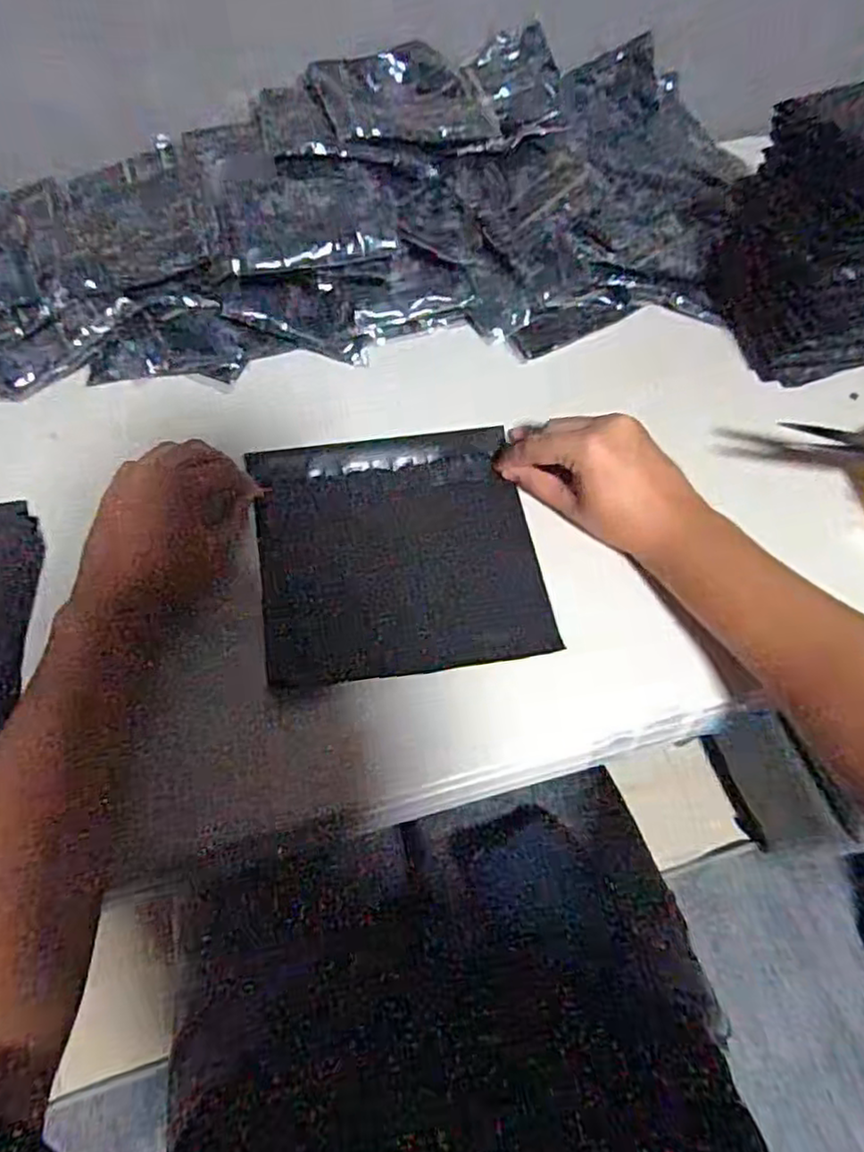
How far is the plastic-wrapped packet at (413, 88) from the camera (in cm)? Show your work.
Edge pixels: (303, 74), (499, 131)
Real span: about 17.6 cm
Apparent span = sqrt((499 - 303)^2 + (131 - 74)^2) = 204 px
Focal length: about 670 px
Depth = focal length * real span / apparent span = 670 * 17.6 / 204 = 57.8 cm
